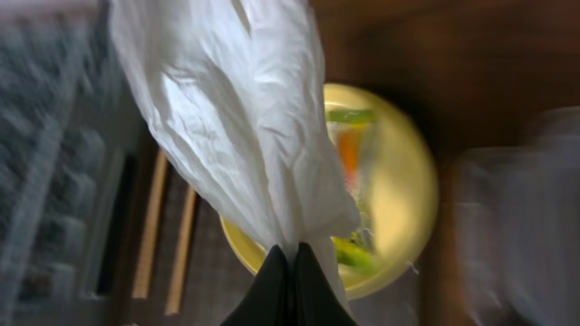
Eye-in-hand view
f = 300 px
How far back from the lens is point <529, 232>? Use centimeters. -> 22.0
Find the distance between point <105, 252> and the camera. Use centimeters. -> 28.9
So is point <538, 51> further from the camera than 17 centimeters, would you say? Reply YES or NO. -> YES.
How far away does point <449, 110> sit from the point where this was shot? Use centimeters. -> 26.2
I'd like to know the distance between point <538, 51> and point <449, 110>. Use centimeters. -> 9.0
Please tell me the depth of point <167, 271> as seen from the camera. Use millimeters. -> 293
